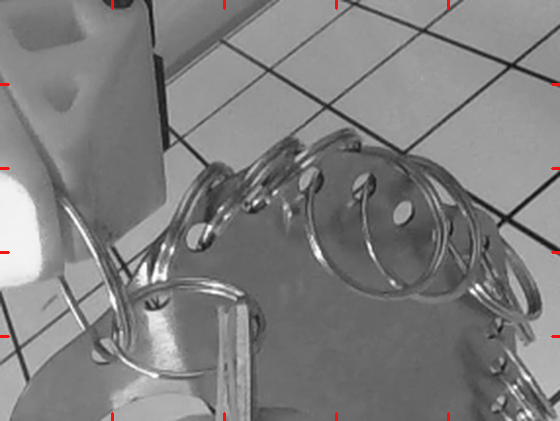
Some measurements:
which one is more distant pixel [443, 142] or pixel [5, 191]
I think pixel [443, 142].
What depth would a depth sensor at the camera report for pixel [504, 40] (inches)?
The camera is 22.4 inches from pixel [504, 40].
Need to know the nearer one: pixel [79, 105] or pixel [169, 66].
Should be pixel [79, 105].
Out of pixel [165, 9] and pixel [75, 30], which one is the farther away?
Looks like pixel [165, 9].
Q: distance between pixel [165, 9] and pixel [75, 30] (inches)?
Best guess: 27.9 inches.
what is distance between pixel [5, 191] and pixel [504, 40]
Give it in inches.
About 21.0 inches, straight-line.
